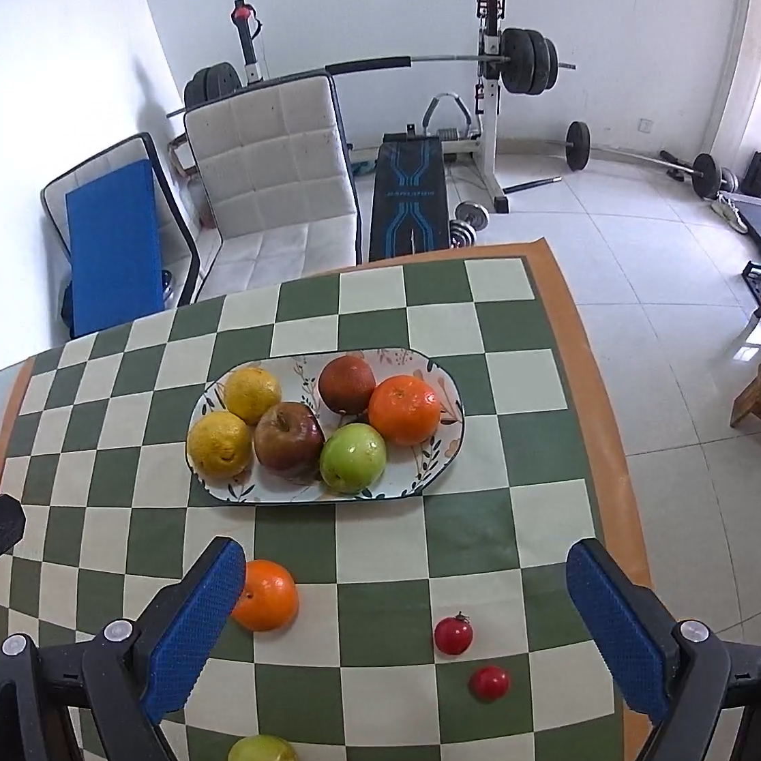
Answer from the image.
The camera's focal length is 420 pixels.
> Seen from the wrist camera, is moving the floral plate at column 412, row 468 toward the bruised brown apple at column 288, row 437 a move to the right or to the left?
Left
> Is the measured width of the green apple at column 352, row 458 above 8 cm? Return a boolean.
False
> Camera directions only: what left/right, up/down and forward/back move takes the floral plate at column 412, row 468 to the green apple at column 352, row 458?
4.8 cm left / 1.2 cm up / 4.1 cm back
